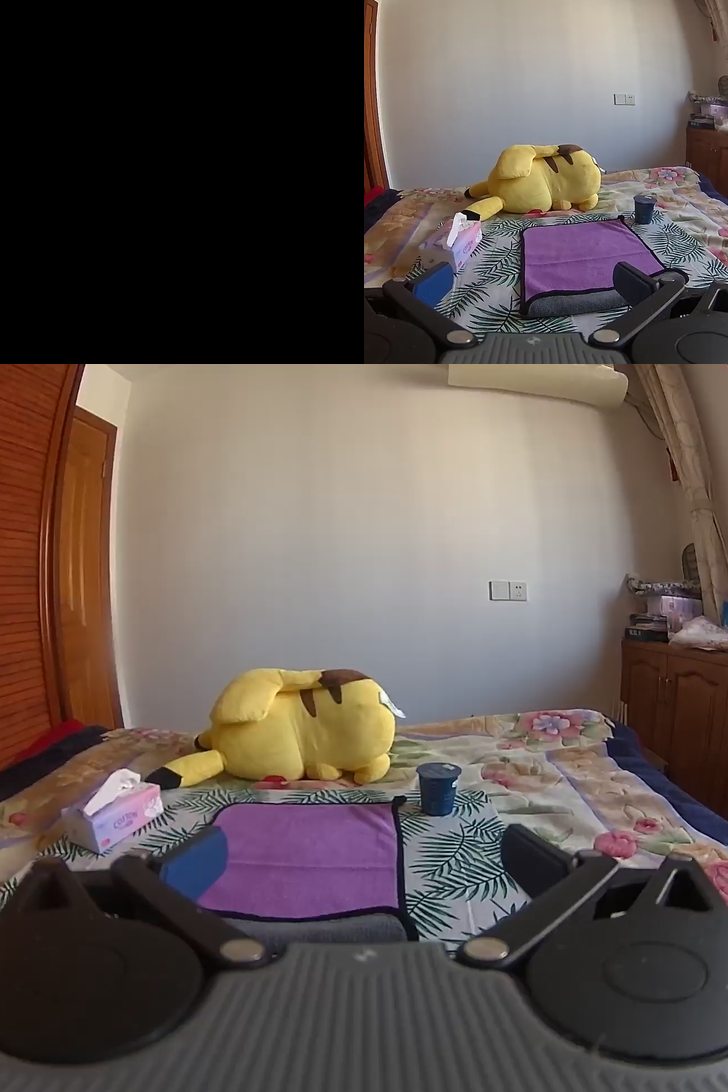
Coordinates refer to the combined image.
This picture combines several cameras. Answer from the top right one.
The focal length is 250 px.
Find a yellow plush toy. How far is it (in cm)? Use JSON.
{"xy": [542, 184], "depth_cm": 78.0}
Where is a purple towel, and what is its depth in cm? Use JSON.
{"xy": [582, 256], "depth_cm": 49.7}
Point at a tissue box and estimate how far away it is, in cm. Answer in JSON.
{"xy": [458, 241], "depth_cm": 48.3}
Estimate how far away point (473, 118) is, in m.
1.654
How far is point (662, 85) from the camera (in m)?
1.579
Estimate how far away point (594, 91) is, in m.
1.610
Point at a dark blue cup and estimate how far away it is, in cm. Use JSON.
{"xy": [643, 210], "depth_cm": 61.3}
